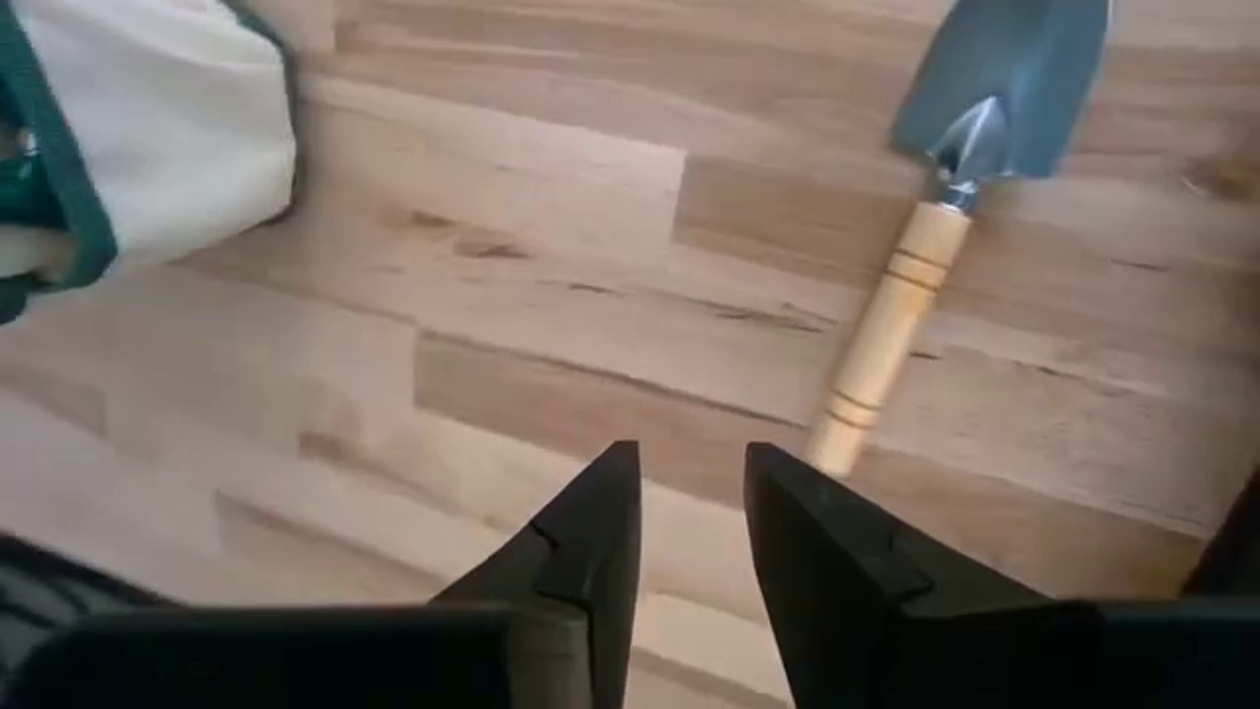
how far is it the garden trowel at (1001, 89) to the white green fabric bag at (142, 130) 25.5 centimetres
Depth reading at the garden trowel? 18.3 centimetres
